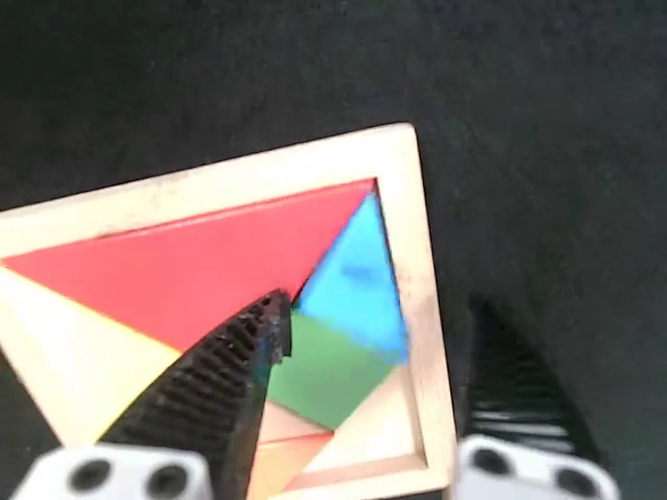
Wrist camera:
depth at the light blue triangle located at (360, 275): 12.7 centimetres.
depth at the spot at (411, 313): 13.6 centimetres.
the large red triangle located at (199, 255) depth value: 12.5 centimetres.
the spot at (622, 321) or the spot at (636, 140) nearer camera: The spot at (636, 140).
depth to the spot at (218, 155): 12.0 centimetres.
